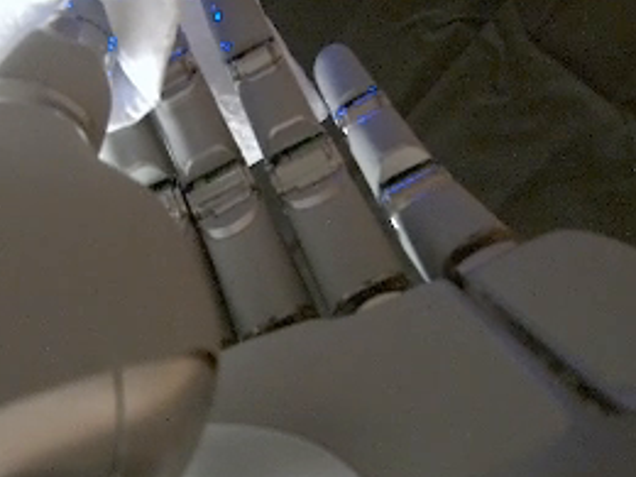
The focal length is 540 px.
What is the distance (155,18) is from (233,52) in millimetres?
22

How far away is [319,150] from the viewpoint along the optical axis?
0.376 feet

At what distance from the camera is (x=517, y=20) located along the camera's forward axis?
475 millimetres

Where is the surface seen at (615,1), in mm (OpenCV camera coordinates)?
(217, -167, 455)

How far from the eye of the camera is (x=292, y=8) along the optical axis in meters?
0.53

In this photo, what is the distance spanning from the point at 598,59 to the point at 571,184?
0.09 metres

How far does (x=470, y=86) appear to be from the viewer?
19.30 inches

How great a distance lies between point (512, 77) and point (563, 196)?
0.10 metres

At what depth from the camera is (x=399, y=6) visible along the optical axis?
0.50 metres

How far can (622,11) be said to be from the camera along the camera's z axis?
0.45 meters

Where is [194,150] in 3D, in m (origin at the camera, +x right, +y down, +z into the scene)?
(-0.027, -0.018, 0.115)

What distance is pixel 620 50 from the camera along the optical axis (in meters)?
0.46

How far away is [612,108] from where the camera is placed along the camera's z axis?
0.46 meters

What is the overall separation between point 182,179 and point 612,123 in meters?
0.43

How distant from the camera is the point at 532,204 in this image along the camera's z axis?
48.4 centimetres

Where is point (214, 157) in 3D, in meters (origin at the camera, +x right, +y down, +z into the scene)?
(-0.023, -0.016, 0.115)

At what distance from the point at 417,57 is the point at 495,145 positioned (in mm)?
96
